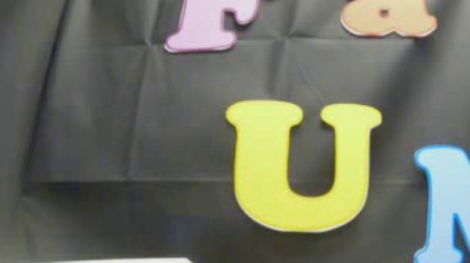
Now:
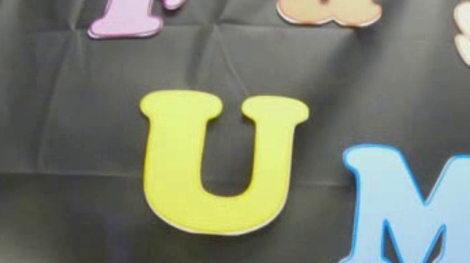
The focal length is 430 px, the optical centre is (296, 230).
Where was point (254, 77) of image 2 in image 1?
[328, 86]
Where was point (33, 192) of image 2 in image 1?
[124, 198]
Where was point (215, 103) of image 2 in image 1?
[296, 111]
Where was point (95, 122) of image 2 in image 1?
[181, 131]
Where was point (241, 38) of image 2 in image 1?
[312, 50]
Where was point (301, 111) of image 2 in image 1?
[375, 116]
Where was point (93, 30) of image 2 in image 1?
[170, 44]
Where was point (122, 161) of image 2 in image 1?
[211, 167]
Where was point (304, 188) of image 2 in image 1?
[381, 186]
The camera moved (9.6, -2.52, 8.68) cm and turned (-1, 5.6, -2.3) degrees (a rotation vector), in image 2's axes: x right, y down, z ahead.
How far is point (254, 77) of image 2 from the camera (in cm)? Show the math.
Match in image 1: (328, 86)
Lens distortion: too large to triangulate
Depth by eye ≈ 95.1 cm
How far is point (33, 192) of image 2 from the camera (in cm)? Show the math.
Match in image 1: (124, 198)
Lens distortion: too large to triangulate
Depth by eye ≈ 86.3 cm
